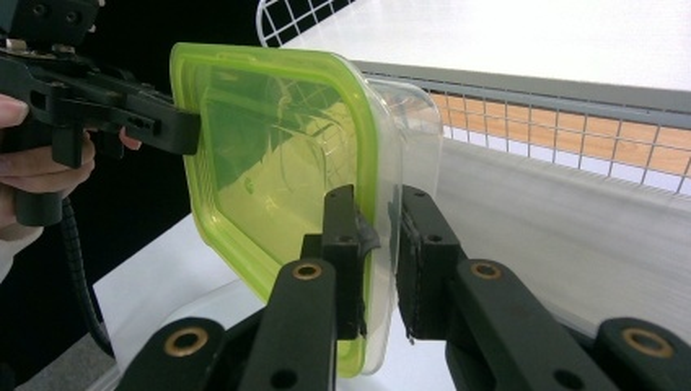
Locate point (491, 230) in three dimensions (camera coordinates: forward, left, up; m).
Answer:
(0.339, -0.140, -0.034)

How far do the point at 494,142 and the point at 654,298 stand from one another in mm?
228

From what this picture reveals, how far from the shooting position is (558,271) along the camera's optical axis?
0.946ft

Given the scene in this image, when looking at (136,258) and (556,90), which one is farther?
(136,258)

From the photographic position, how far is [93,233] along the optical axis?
105.0 centimetres

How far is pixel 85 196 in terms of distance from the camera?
100.5 cm

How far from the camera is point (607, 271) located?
275mm

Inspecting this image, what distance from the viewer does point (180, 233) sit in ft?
1.751

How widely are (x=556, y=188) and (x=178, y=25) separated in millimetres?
1112

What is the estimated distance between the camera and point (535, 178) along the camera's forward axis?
0.366 metres

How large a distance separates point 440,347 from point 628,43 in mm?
240

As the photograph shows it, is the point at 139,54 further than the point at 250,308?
Yes

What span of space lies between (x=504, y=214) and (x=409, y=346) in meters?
0.157

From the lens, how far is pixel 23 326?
3.660 feet

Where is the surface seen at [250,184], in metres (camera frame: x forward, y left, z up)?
(0.190, 0.051, 0.005)

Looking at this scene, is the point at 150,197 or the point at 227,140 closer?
the point at 227,140

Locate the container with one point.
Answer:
(269, 153)

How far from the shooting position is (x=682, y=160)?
32.3 cm
